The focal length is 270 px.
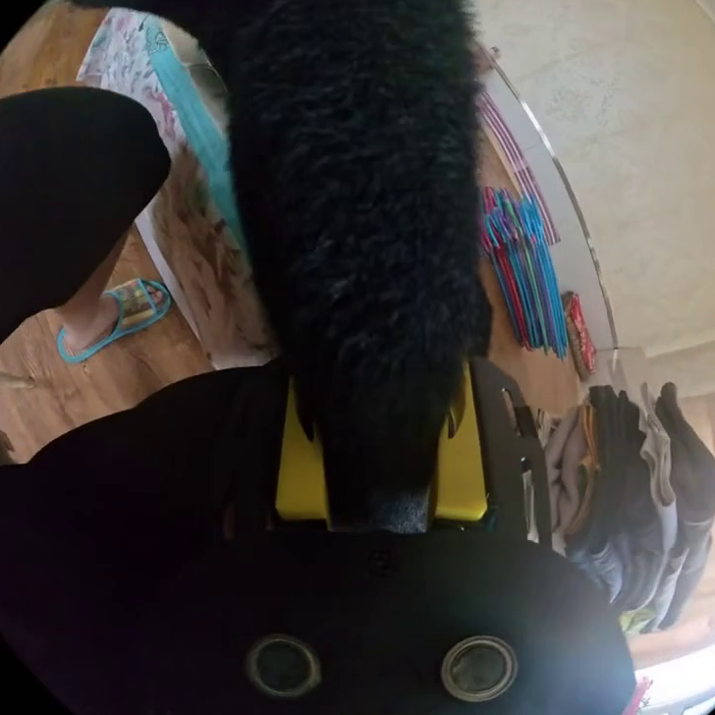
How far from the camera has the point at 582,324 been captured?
56.53 inches

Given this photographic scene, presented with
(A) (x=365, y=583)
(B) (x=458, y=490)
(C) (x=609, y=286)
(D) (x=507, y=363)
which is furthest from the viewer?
(C) (x=609, y=286)

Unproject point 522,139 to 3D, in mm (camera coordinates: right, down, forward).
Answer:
(1055, -1429, 1244)

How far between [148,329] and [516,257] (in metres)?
0.85

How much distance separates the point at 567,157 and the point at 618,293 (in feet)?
3.32

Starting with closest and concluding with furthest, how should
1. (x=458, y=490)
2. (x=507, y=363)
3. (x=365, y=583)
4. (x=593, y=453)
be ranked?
1. (x=365, y=583)
2. (x=458, y=490)
3. (x=593, y=453)
4. (x=507, y=363)

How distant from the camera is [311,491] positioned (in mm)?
66

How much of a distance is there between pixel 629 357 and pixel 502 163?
5.498 feet

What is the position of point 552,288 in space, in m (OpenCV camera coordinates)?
(0.392, -0.139, 0.457)

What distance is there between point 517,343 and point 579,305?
160.4 centimetres

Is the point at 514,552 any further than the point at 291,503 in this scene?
No

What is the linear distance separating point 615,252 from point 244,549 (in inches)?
88.88

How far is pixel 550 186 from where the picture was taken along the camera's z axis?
4.311 ft

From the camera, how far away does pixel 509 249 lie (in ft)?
1.67

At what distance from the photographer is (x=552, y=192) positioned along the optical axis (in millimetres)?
1331

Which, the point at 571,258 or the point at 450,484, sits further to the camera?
the point at 571,258

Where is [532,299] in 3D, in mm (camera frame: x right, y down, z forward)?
(364, -121, 493)

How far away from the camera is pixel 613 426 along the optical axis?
0.986 ft

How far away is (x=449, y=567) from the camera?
0.04 metres

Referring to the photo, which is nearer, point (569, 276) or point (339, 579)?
point (339, 579)

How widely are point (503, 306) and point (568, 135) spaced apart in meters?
1.70

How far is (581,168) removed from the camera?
3.674 feet

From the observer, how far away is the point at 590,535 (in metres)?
0.21
